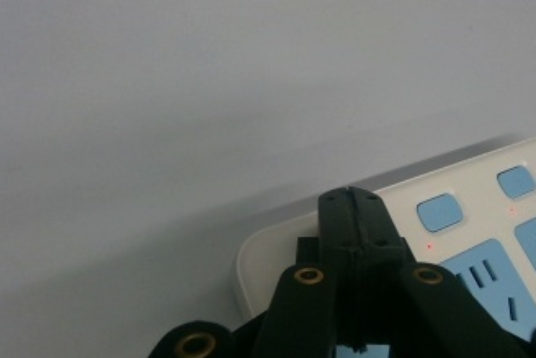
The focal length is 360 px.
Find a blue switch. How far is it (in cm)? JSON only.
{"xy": [517, 182], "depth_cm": 14.4}
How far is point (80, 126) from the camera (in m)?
0.14
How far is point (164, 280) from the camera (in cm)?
12.5
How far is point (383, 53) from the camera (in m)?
0.20
